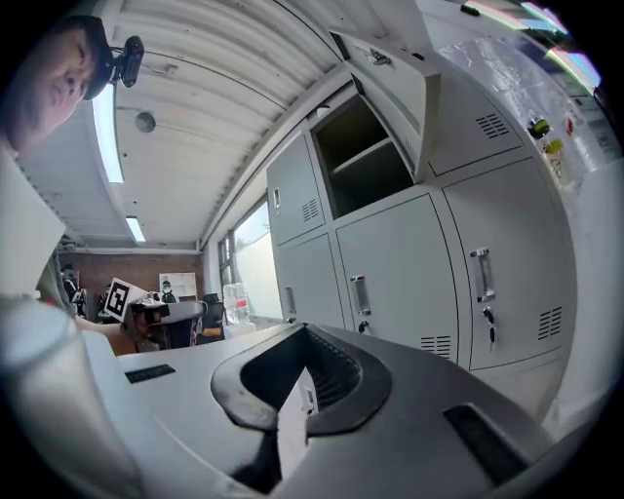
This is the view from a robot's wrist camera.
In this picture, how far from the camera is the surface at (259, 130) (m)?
1.335 m
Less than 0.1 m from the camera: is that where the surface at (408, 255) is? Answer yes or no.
no
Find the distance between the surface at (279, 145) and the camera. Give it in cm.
139.1 cm
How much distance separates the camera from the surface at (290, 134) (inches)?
50.3 in
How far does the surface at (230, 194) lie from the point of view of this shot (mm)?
2060 mm
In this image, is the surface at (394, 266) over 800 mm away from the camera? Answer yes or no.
no
